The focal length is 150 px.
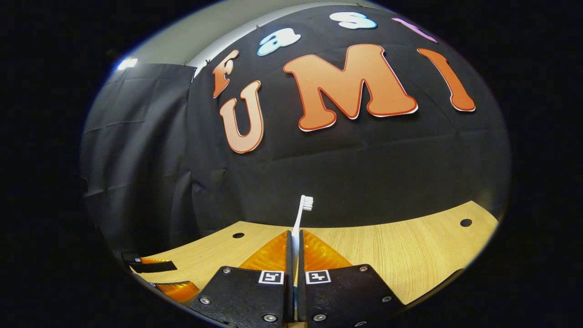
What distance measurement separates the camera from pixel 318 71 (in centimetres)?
34.2

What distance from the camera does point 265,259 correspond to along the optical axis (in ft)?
0.284

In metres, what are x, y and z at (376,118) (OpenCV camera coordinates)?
(0.214, -0.146, 0.310)

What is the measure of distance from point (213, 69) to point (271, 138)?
2.446ft

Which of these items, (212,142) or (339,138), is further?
(212,142)

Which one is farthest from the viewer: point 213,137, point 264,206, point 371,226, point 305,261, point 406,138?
point 213,137

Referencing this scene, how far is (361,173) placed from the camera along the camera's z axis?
37.0 cm

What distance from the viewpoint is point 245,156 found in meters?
0.589

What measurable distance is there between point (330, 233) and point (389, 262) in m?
0.246

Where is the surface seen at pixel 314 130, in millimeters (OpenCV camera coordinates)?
(63, -125, 410)

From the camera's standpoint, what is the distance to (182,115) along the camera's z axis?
2.240ft

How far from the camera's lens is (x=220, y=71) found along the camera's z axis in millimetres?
587

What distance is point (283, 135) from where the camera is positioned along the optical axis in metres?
0.469

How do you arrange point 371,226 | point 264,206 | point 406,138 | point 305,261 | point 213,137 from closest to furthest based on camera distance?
point 305,261 < point 406,138 < point 371,226 < point 264,206 < point 213,137

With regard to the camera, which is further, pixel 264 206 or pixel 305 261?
pixel 264 206

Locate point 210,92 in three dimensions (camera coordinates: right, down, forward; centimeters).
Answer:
(-48.1, -50.1, 64.0)

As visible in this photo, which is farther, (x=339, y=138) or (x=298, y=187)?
(x=298, y=187)

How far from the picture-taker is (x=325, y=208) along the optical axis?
45.2cm

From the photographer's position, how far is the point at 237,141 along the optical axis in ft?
1.961

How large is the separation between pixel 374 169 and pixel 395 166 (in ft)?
0.202

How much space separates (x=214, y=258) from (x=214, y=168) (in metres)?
0.511

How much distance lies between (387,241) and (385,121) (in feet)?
1.179

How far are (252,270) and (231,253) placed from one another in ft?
1.422
